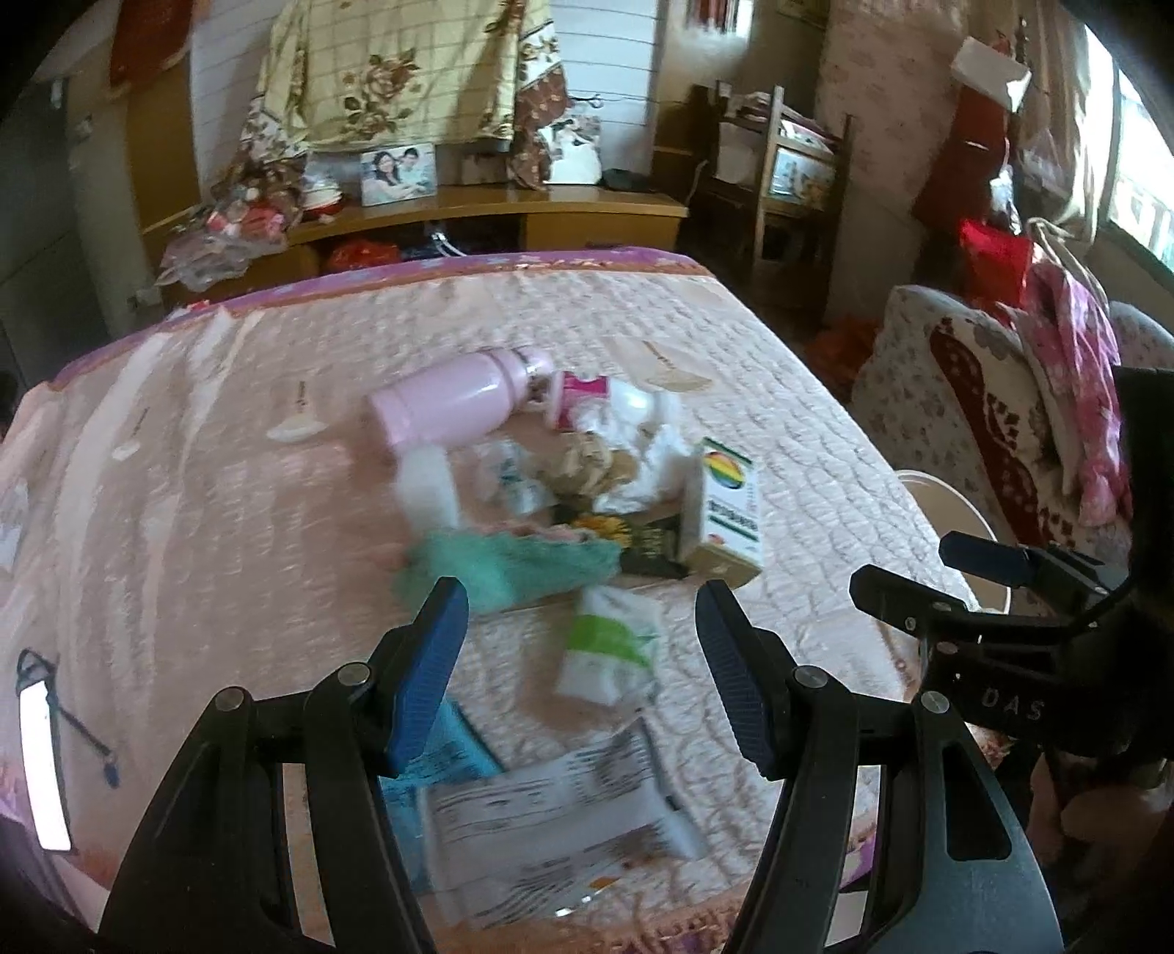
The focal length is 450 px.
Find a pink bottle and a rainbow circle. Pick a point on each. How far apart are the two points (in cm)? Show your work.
Pink bottle: pixel (458, 398), depth ≈ 32.3 cm
Rainbow circle: pixel (727, 472), depth ≈ 31.5 cm
Gap in the image plane ≈ 20.3 cm
Depth gap = 32.3 − 31.5 = 0.8 cm
Straight-line distance = √(gap in the image plane² + depth gap²) = √(20.3² + 0.8²) = 20.3 cm
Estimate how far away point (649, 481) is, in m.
0.316
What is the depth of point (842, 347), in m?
1.230
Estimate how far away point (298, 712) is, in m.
0.066
